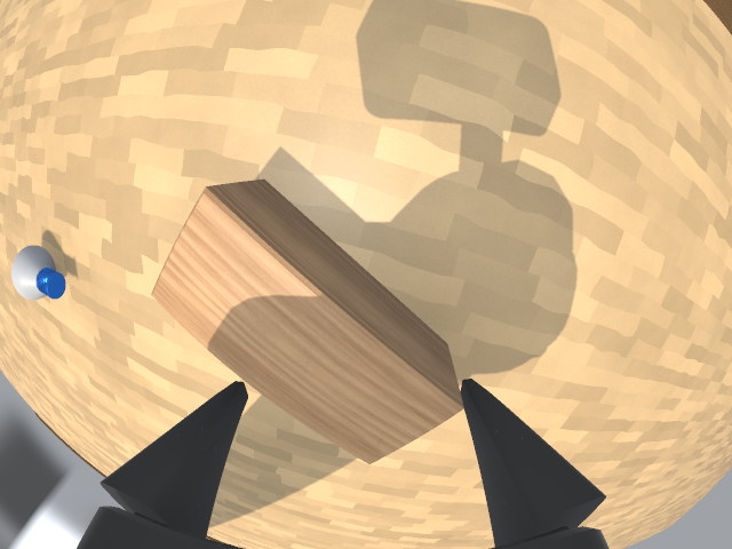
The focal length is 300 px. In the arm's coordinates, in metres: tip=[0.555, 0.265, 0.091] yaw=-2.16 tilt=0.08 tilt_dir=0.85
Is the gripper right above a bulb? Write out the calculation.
Bulb: at (37, 275)
Going straight down, the gripper lands at: (356, 364)
Offset right in the image ≈ -0.194 m
Offset up in the image ≈ 0.051 m
Image right, in the arm's axes = (cos(yaw), sin(yaw)) = (cos(-2.16), sin(-2.16)) = (-0.556, -0.831)
Image up, in the arm's axes = (-sin(yaw), cos(yaw)) = (0.831, -0.556)
Move = offset right · image right + offset up · image up = -0.194 · (-0.556, -0.831) + 0.051 · (0.831, -0.556) = (0.150, 0.133) m
New position = tip + move = (0.555, 0.265) + (0.150, 0.133) = (0.705, 0.398) m
Length of the move = √(0.150² + 0.133²) = 0.200 m
Lined up (within 0.02 m)? 0.200 ≥ 0.02, so no
